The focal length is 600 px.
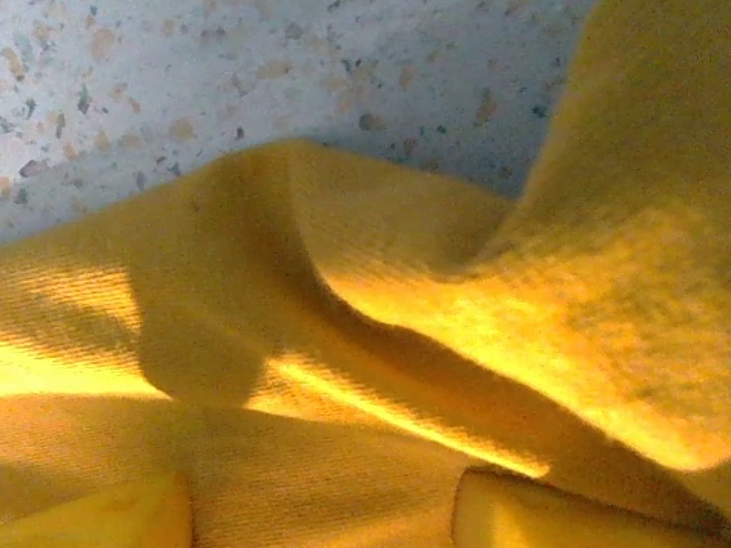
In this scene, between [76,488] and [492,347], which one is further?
[76,488]

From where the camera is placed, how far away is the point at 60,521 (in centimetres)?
7.1

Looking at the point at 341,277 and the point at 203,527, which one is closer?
the point at 341,277

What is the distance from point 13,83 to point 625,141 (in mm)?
82

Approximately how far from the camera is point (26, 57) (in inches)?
3.25

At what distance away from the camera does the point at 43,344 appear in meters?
0.083

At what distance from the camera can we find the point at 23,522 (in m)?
0.070

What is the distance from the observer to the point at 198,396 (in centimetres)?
8.6

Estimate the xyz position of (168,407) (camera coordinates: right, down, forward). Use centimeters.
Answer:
(-3.0, 2.0, 8.9)

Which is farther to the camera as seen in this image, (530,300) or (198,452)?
(198,452)

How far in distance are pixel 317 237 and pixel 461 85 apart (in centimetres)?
2.7

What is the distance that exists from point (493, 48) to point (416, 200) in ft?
0.073

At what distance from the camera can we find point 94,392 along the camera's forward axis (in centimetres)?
8.9

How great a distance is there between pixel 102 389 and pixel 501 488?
60 mm

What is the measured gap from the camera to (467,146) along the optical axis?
3.13 inches

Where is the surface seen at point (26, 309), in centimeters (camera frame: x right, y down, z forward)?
(-4.9, 0.5, 8.2)

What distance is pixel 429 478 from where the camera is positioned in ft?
0.295

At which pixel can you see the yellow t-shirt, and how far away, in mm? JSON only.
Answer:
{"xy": [286, 320], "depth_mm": 81}
